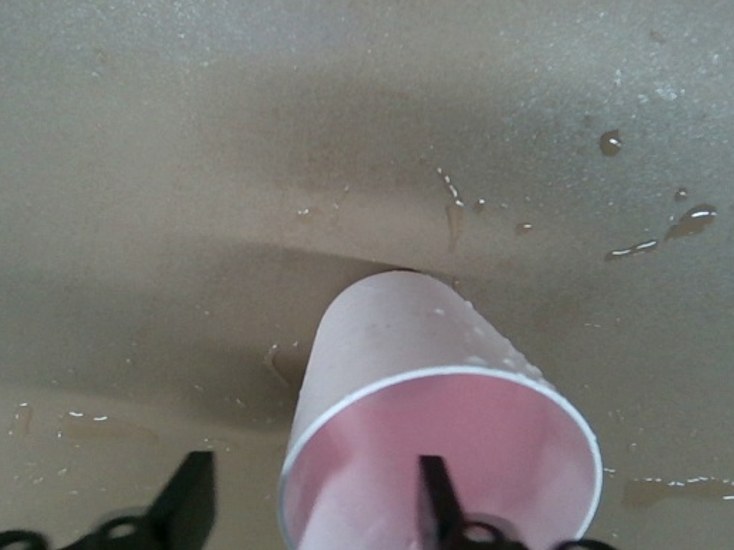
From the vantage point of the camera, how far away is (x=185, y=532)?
12.9cm

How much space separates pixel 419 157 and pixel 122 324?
4.76 inches

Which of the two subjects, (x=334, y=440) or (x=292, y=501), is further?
(x=334, y=440)

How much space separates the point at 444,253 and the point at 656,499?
0.162 metres

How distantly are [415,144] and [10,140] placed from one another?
0.421 feet

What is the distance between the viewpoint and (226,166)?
0.178 metres

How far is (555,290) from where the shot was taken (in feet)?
0.673

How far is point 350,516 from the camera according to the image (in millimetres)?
153

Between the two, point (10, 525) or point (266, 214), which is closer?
point (266, 214)

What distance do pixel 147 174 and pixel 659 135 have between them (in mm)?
170

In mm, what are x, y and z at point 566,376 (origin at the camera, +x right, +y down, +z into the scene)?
(80, 41, 220)

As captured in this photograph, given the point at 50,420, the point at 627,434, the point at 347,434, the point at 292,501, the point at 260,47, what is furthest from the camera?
the point at 627,434

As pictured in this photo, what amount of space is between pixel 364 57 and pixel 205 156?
5.9 cm

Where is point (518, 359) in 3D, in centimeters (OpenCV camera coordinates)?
(3.6, 2.0, 13.0)

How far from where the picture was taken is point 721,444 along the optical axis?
241mm

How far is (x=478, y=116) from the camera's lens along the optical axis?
17.9cm

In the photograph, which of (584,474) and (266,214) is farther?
(266,214)

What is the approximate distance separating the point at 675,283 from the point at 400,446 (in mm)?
120

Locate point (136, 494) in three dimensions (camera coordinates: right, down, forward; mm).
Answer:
(-97, 93, 225)

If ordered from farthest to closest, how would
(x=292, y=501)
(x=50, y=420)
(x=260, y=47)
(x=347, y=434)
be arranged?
(x=50, y=420) → (x=347, y=434) → (x=260, y=47) → (x=292, y=501)

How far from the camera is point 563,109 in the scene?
7.11 inches

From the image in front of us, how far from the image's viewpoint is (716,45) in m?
0.178

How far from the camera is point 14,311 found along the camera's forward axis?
19.0cm
